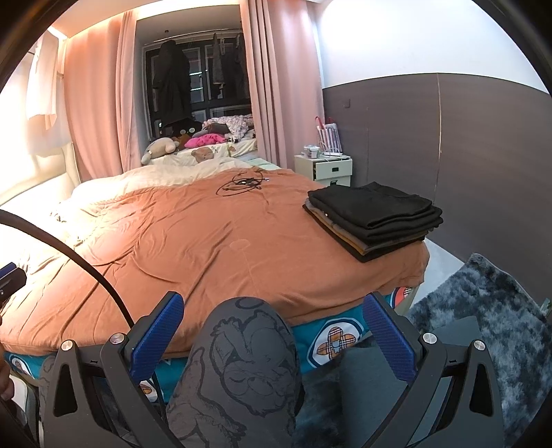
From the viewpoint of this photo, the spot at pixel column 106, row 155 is 1.47 m away.
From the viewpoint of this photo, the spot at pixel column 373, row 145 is 1.59 m away.
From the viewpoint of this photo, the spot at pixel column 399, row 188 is 1.50 m away.
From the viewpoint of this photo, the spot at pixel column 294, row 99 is 1.89 m away.
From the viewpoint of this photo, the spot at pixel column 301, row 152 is 2.06 m away.
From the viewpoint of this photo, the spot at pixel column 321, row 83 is 1.86 m away.
